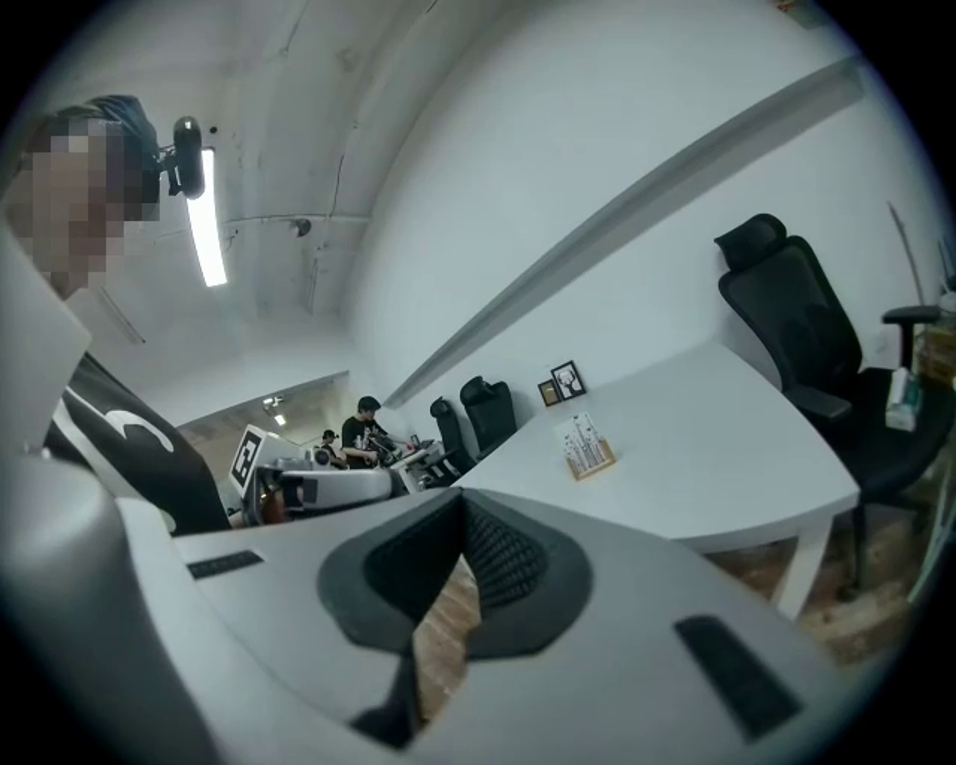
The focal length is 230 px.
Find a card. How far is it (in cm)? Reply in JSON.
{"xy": [581, 438], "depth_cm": 46.0}
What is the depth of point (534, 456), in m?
0.721
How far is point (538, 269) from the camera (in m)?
1.110
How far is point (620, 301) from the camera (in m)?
0.928
